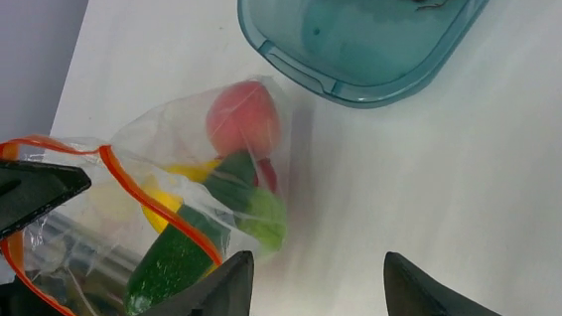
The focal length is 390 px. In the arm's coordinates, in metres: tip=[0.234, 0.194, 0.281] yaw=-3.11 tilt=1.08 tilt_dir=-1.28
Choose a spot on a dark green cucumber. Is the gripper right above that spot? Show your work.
Dark green cucumber: pixel (174, 259)
Going straight down, the gripper lands at: (434, 264)
Gap right in the image ≈ -0.145 m
Gap up in the image ≈ 0.004 m
Image right, in the arm's axes = (cos(yaw), sin(yaw)) = (cos(-3.11), sin(-3.11)) = (-1.000, -0.032)
Image up, in the arm's axes = (-sin(yaw), cos(yaw)) = (0.032, -1.000)
Move = gap right * image right + gap up * image up = -0.145 * (-1.000, -0.032) + 0.004 * (0.032, -1.000) = (0.145, 0.001) m
New position = tip + move = (0.234, 0.194) + (0.145, 0.001) = (0.379, 0.195) m
Length of the move = sqrt(0.145^2 + 0.001^2) = 0.145 m
Lined up (within 0.02 m)? 0.145 >= 0.02, so no
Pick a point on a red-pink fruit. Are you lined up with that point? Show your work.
Red-pink fruit: pixel (240, 111)
Going straight down, the gripper lands at: (434, 264)
Gap right in the image ≈ -0.146 m
Gap up in the image ≈ 0.140 m
Image right, in the arm's axes = (cos(yaw), sin(yaw)) = (cos(-3.11), sin(-3.11)) = (-1.000, -0.032)
Image up, in the arm's axes = (-sin(yaw), cos(yaw)) = (0.032, -1.000)
Move = gap right * image right + gap up * image up = -0.146 * (-1.000, -0.032) + 0.140 * (0.032, -1.000) = (0.150, -0.135) m
New position = tip + move = (0.234, 0.194) + (0.150, -0.135) = (0.384, 0.059) m
Length of the move = sqrt(0.150^2 + (-0.135)^2) = 0.202 m
Lined up (within 0.02 m)? 0.202 >= 0.02, so no
